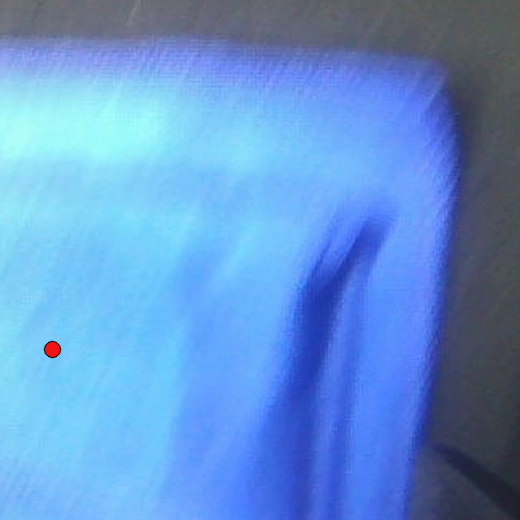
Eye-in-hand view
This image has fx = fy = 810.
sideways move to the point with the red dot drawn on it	left by 2.4 centimetres
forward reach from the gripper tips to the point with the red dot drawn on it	6.7 centimetres
